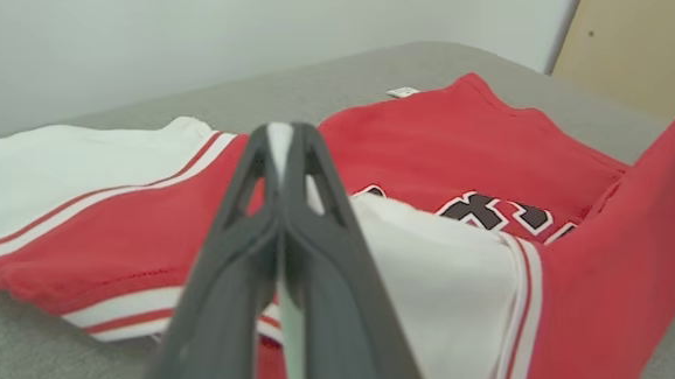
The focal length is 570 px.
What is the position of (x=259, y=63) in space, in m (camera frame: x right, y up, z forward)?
(-0.104, 0.168, 0.750)

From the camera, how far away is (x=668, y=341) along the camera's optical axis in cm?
33.0

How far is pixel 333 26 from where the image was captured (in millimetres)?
823

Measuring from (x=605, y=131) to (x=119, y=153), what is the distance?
45.3 cm

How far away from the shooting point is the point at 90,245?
9.69 inches

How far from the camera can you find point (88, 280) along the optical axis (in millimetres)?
224

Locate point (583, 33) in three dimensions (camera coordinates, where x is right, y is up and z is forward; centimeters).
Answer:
(54.5, 34.8, 129.2)

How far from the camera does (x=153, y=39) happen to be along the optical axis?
2.016ft

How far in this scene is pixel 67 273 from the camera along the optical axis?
0.223 m

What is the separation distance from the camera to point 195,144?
35.4 centimetres

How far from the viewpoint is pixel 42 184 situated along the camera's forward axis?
29.1 centimetres

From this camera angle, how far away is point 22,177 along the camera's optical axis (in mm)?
295

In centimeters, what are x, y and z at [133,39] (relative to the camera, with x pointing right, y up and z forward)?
(-22.5, 16.4, 59.6)
